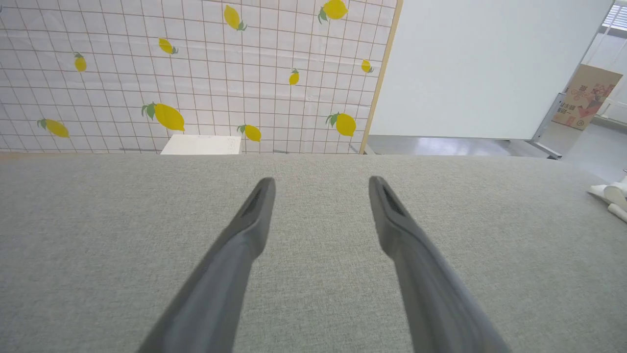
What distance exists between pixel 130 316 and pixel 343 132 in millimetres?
837

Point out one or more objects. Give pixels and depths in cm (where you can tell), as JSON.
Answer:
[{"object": "lemon-patterned screen", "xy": [196, 73], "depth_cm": 71.8}, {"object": "garment", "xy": [609, 193]}]

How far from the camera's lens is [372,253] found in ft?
0.733

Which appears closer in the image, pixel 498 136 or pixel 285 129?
pixel 285 129

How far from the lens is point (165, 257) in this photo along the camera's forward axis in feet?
0.645

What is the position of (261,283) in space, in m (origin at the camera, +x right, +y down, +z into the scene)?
(-0.038, 0.090, 0.187)

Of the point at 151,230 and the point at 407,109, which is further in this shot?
the point at 407,109

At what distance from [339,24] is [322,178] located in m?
0.594

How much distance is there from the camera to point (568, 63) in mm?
1129

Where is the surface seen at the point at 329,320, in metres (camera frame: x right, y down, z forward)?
(0.013, 0.108, 0.169)

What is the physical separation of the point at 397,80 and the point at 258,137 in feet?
2.089

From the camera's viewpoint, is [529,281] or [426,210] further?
[426,210]

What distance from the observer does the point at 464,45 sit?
990 millimetres

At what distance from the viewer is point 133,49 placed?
0.652 meters

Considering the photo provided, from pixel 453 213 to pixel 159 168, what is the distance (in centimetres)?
36.9

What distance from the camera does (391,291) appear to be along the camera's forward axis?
7.57 inches

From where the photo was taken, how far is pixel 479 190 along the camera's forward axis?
342 mm

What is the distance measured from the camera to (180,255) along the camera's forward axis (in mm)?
200
